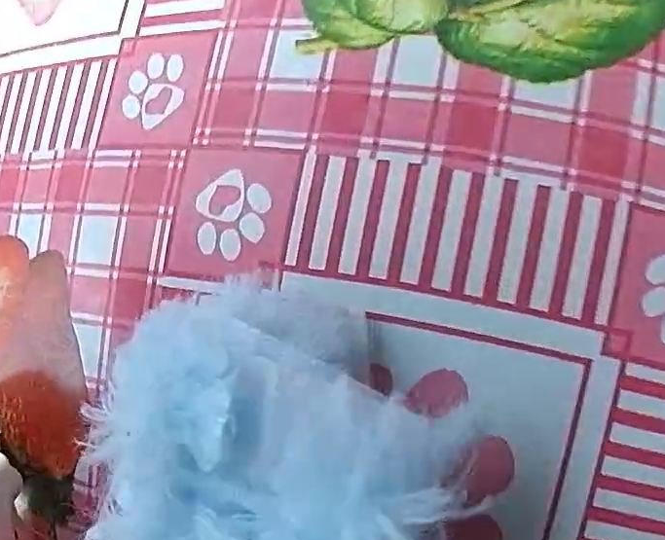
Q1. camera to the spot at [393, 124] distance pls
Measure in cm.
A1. 12.0

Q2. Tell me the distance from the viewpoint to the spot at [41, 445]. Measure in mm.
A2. 142

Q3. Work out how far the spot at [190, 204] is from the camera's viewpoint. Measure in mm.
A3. 132

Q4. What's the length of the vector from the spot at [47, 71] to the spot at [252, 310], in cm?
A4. 10.4

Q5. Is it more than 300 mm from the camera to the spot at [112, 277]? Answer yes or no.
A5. no

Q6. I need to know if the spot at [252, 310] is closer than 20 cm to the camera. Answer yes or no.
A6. yes

